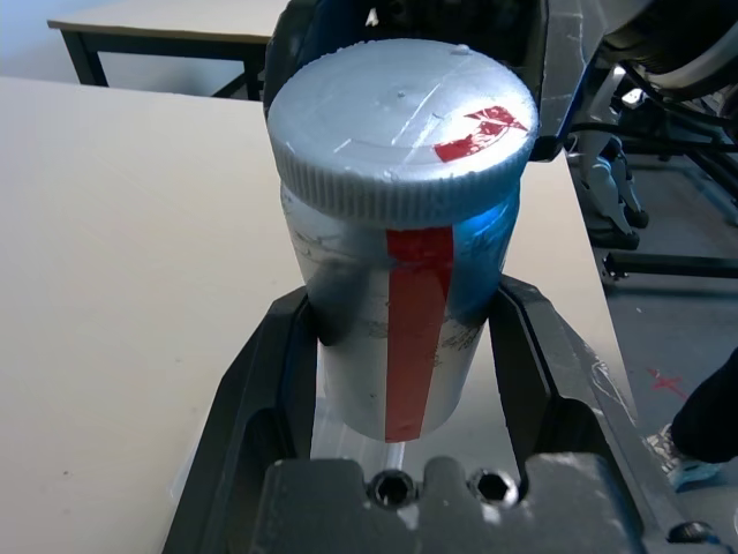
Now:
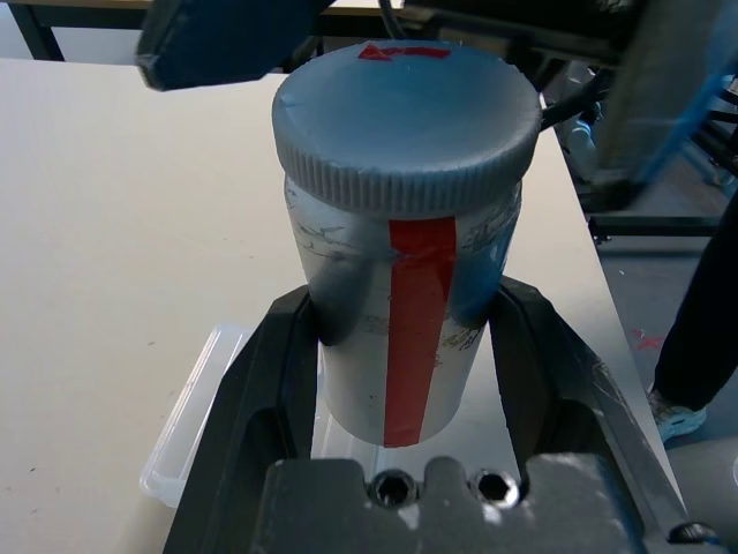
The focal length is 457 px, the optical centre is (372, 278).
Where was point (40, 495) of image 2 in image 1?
[71, 499]
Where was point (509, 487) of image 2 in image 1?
on the gripper
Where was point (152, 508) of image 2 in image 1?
hidden
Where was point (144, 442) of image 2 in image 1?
[168, 455]
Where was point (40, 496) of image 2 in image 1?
[71, 500]
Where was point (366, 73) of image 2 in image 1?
moved
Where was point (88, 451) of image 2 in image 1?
[116, 460]
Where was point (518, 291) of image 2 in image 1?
on the gripper
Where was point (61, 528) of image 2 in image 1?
[89, 531]
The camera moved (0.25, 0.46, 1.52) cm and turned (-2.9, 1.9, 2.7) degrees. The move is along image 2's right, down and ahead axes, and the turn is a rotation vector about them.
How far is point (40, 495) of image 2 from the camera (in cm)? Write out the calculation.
In image 1: (71, 499)
Lens distortion: small
With the camera's turn undone = (71, 499) rotated by (2.9, -1.9, -2.7) degrees = (67, 490)
Disparity in x = 67 - 40 = 27 px
Pixels from centre = 67 - 372 = -305 px
Depth = (focal length · move right - pixels from centre · move ahead) / disparity = (457 · 0.25 - (-305) · 1.52) / 27 = (114.25 - (-463.6)) / 27 = 577.85 / 27 = 21.4 cm
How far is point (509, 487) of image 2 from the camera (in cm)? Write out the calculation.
In image 1: it moves with the camera, so can't triangulate
Estimated depth ≈ 6.1 cm
